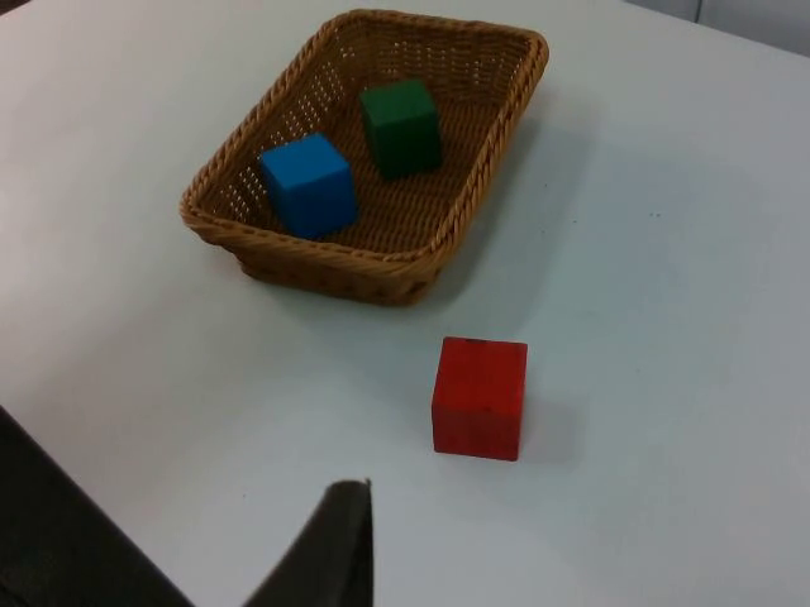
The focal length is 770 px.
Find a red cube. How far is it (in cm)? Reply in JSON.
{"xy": [481, 396], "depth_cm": 42.1}
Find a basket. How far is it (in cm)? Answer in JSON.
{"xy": [328, 268], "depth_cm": 50.3}
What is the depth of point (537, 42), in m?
0.621
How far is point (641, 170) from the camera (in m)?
0.609
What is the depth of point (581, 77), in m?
0.700
